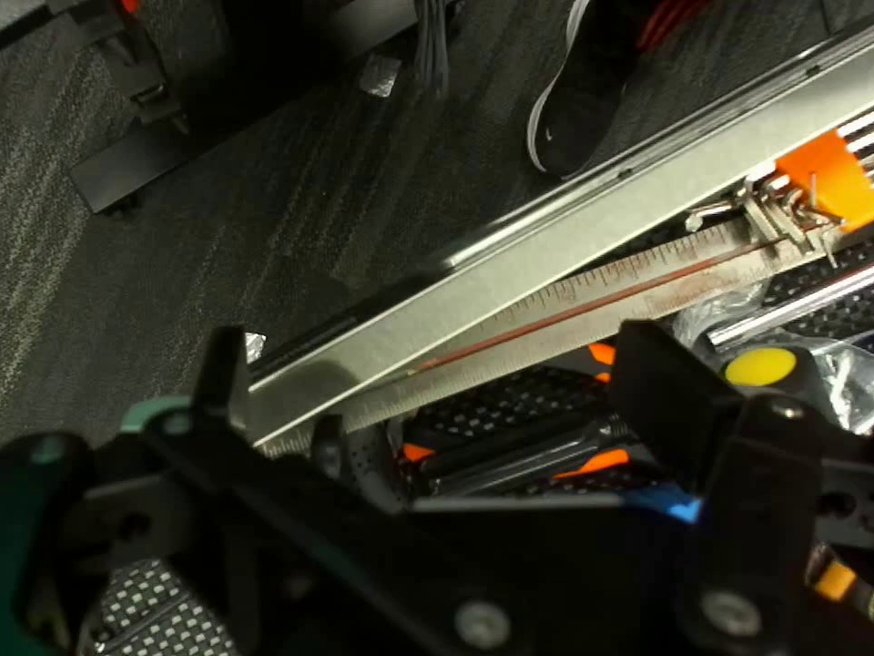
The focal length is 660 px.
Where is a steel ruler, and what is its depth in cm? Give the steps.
Location: (708, 262)
Edges: (362, 391), (760, 243)
Size in pixels = √((760 - 362)² + (391 - 243)²) = 425 px
Real size ≈ 16.4 cm
Depth = focal length · real size / size in pixels = 660 · 16.4 / 425 = 25.5 cm
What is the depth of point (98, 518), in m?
0.102
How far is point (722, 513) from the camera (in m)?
0.085
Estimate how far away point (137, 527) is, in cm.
10.7
